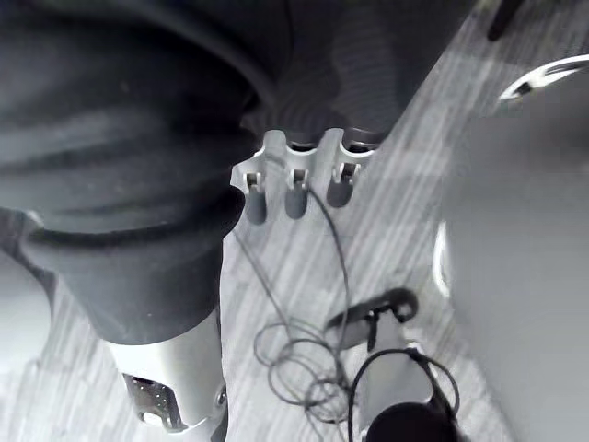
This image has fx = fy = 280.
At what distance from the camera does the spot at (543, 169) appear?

11.6 centimeters

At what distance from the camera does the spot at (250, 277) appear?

66.1 centimeters

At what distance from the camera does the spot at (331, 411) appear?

64.5 centimeters

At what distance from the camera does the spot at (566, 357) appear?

8.8 centimeters

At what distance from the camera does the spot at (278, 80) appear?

6.1 centimeters

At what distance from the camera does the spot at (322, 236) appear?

61.1 centimeters

